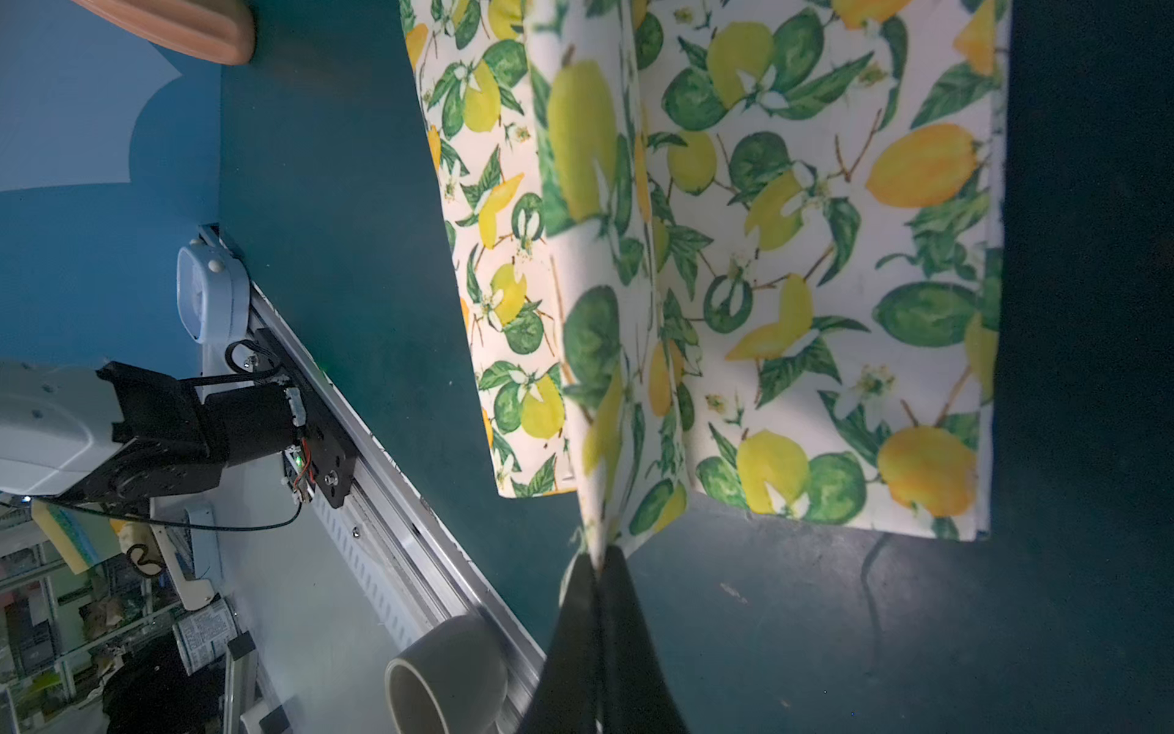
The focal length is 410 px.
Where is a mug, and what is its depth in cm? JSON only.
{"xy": [446, 676], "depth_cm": 23.6}
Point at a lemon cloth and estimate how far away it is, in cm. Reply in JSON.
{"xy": [719, 179], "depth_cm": 14.8}
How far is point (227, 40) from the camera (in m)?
0.357
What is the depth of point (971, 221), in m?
0.111
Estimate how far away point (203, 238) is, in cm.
50.0
